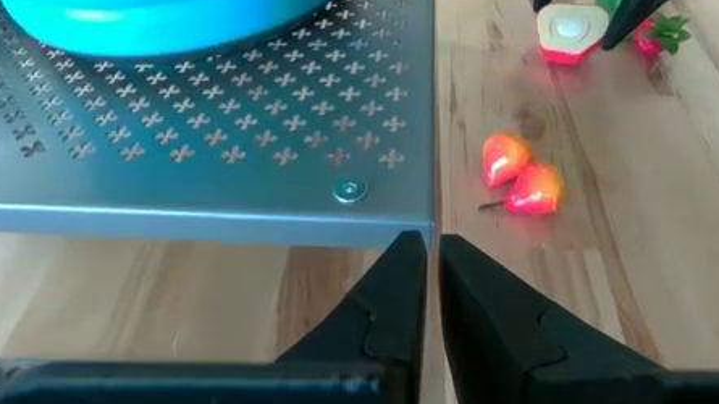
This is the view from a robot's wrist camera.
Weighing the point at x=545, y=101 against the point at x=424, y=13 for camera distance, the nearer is the point at x=424, y=13.
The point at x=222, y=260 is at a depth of 12.0 in.
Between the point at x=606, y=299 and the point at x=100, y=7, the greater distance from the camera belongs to the point at x=606, y=299.
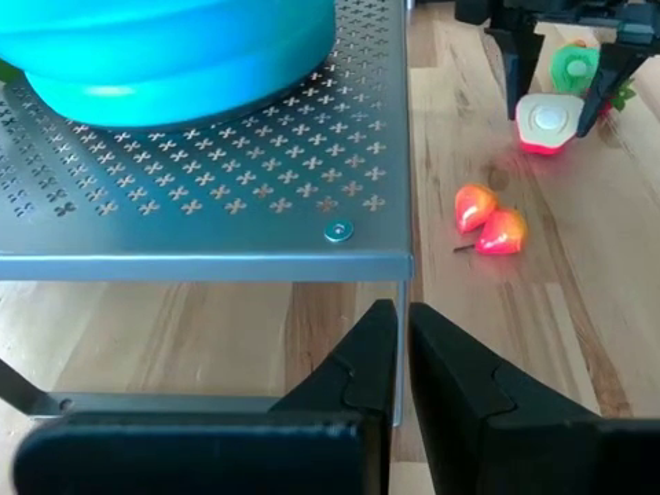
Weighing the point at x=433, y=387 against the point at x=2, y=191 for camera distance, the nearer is the point at x=433, y=387.
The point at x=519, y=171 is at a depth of 14.2 in.
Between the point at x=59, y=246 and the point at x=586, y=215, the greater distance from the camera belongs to the point at x=586, y=215.
